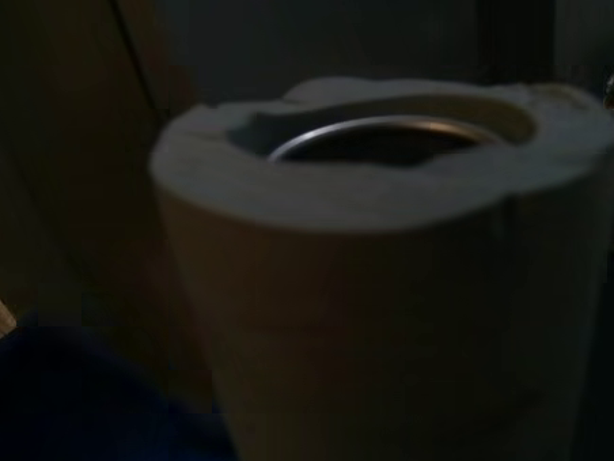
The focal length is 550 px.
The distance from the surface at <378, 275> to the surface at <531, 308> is 2 centimetres.
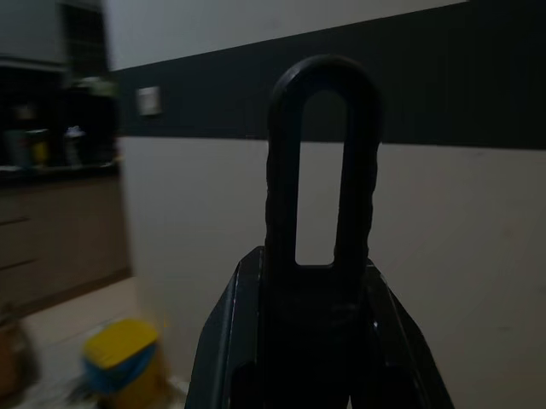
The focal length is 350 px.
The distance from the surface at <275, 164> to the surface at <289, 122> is 1 centimetre.
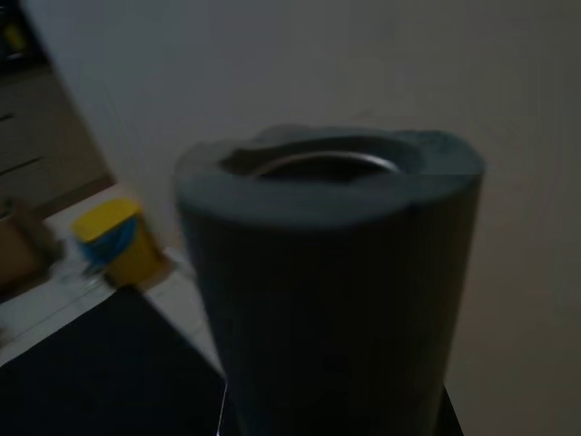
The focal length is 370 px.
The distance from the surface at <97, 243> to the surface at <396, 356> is 120 centimetres.
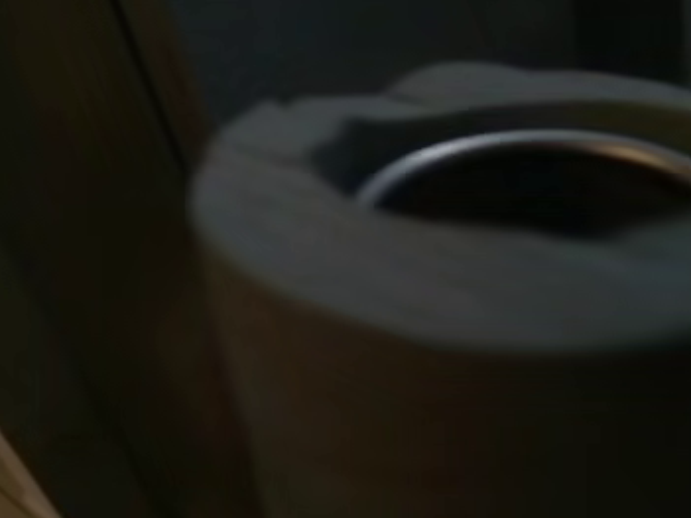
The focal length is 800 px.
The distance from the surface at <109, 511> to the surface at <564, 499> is 113 centimetres.
